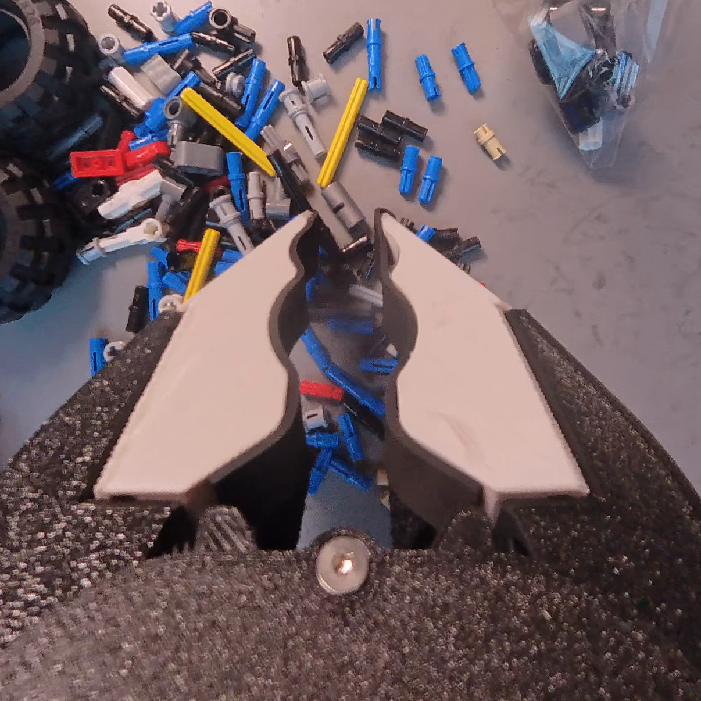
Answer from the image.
Estimate the camera's range to the spot at pixel (12, 378).
Answer:
Roughly 17.0 centimetres from the viewpoint.
Estimate the distance between the camera and the spot at pixel (140, 280).
Answer:
Somewhere near 16.3 centimetres.
Is the spot at pixel (308, 462) or is the spot at pixel (650, 38) the farther one from the camera?
Answer:
That would be the spot at pixel (308, 462).
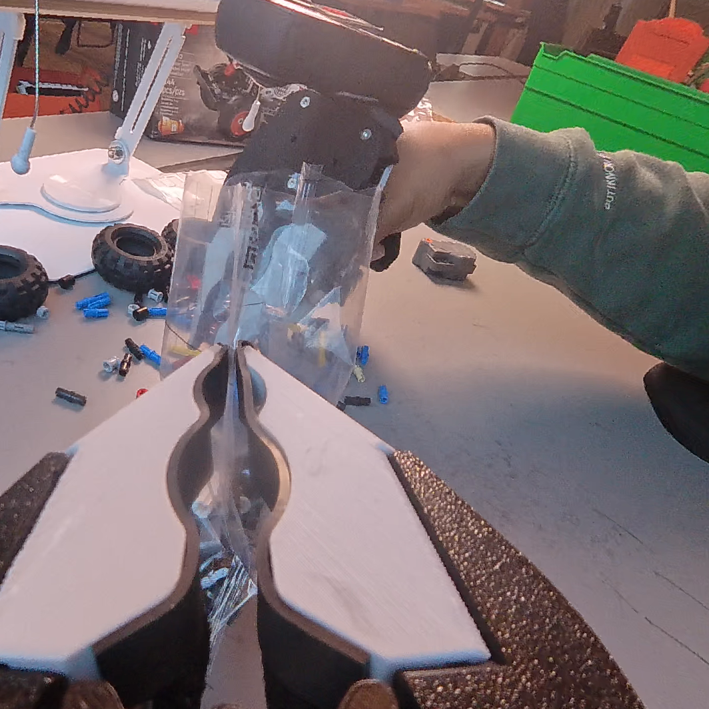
Estimate the camera's range to the spot at pixel (474, 412).
Answer:
Roughly 38.1 centimetres from the viewpoint.
Estimate the distance between the camera and the spot at pixel (274, 30).
Answer:
Somewhere near 22.0 centimetres.
Is the spot at pixel (420, 25) or is the spot at pixel (202, 228) the farther one from the camera?
Answer:
That would be the spot at pixel (420, 25).
